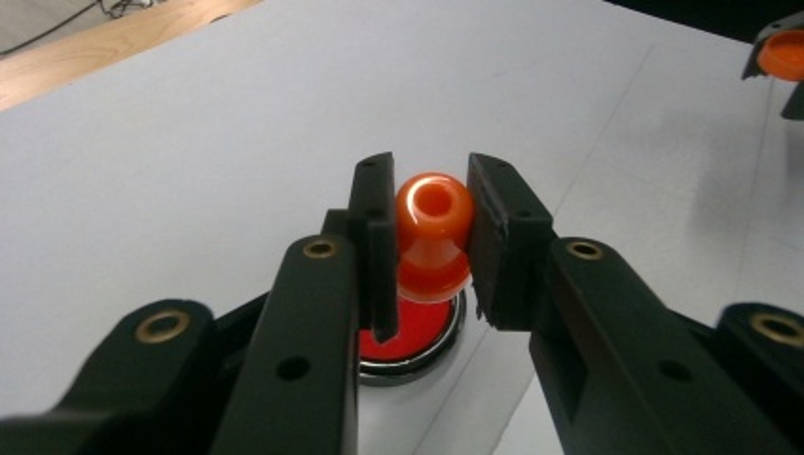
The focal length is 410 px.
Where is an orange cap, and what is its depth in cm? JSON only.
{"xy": [780, 59], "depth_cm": 17.7}
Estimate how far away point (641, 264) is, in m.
0.205
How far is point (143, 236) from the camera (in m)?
0.193
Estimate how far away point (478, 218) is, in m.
0.095
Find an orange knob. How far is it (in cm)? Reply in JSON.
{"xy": [433, 200], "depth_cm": 9.8}
